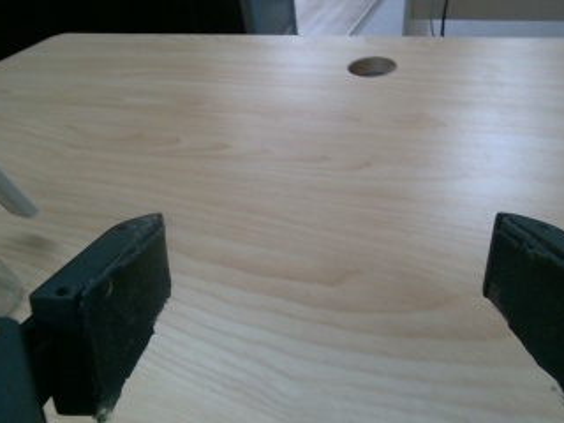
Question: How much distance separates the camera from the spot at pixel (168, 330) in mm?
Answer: 198mm

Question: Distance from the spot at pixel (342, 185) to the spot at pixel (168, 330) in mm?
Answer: 140mm

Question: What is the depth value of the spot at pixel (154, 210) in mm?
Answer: 270mm

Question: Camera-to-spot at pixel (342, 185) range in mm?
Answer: 259mm

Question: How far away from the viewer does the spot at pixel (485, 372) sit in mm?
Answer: 159mm

